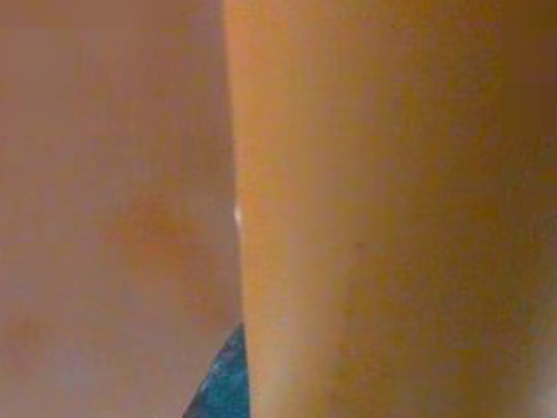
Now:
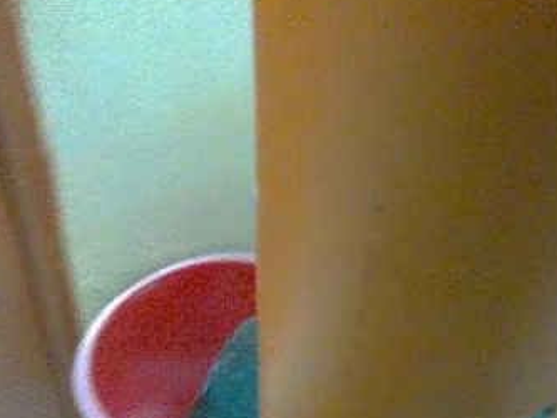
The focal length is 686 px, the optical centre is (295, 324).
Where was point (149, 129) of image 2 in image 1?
hidden
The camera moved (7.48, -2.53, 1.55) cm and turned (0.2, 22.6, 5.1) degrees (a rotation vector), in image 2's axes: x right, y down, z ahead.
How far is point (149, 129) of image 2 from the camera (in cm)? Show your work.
In image 1: hidden, so can't triangulate
Depth ~ 65.1 cm
